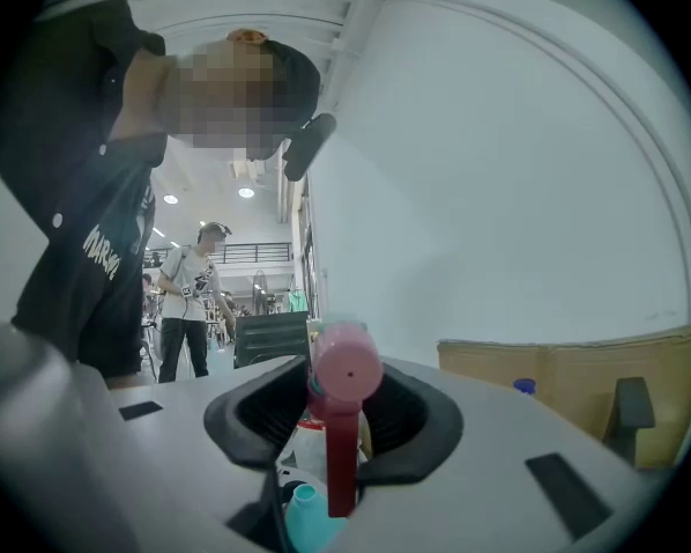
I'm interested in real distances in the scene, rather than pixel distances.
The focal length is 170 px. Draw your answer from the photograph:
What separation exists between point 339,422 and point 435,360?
1.779 feet

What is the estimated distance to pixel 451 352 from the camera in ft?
1.41

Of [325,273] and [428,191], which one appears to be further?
[325,273]

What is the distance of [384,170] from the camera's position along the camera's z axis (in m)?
0.69

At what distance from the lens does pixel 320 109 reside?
1108mm

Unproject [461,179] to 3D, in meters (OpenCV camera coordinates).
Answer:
(0.304, -0.245, 0.373)

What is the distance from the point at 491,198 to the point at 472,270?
0.575 ft

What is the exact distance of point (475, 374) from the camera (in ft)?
1.15

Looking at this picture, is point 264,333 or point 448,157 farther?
point 264,333

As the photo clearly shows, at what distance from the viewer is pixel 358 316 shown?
1.06 metres

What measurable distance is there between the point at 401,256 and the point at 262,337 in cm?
96.1

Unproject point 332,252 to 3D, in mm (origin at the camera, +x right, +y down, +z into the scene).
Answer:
(-115, -207, 1511)

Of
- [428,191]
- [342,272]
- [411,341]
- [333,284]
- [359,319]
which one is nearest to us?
[428,191]

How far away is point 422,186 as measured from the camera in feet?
1.65

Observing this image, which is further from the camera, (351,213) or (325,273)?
(325,273)

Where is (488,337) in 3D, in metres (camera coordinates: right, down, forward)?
(0.335, 0.146, 0.342)

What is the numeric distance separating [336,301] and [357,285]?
1.540 feet

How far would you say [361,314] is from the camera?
3.368ft

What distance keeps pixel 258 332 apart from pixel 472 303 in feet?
3.70

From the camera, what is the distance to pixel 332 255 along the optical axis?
59.63 inches

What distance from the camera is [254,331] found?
1030 mm

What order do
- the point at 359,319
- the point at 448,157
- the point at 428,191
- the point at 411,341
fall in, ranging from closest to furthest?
the point at 448,157, the point at 428,191, the point at 411,341, the point at 359,319

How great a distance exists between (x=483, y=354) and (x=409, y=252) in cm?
38.7
